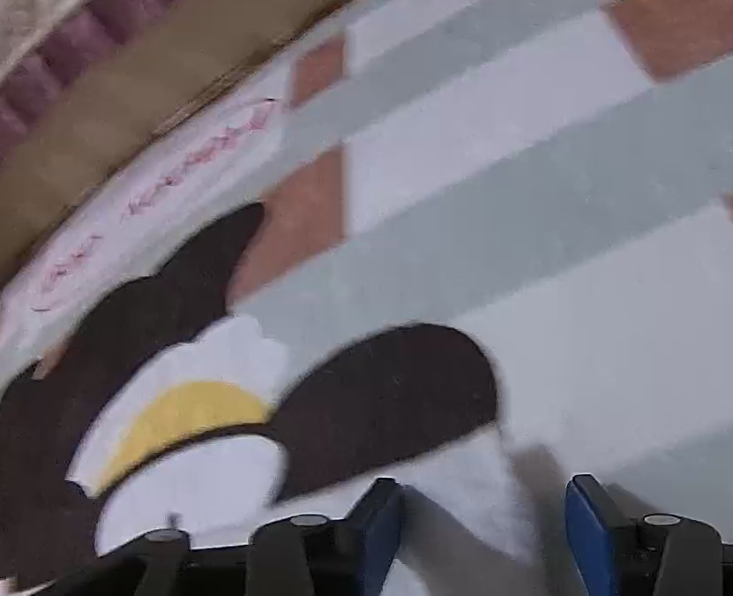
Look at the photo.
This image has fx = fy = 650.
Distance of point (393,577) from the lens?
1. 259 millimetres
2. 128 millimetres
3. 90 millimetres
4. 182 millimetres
4

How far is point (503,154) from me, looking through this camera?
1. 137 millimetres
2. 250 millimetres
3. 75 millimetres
2

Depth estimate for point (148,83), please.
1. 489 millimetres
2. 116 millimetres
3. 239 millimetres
1

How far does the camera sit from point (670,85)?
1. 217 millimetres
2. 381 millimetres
1

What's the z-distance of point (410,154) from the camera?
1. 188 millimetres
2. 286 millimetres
2

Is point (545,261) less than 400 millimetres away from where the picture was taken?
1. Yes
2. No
1

